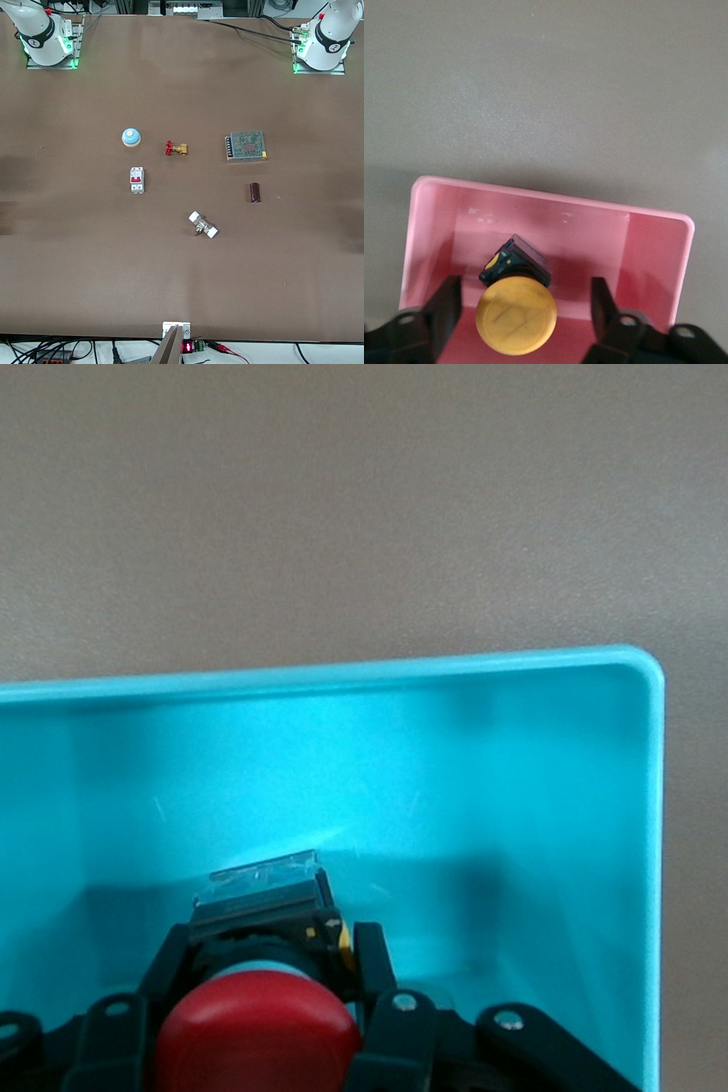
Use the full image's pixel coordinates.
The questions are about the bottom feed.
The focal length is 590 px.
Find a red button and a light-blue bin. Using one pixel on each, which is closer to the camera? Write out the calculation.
Red button: at (258, 1043), depth: about 10.3 cm
Light-blue bin: at (475, 758), depth: about 17.5 cm
Compare the depths: 10.3 < 17.5
Closer to the camera: red button
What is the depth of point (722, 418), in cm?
16.6
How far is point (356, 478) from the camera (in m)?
0.165
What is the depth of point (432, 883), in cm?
18.1
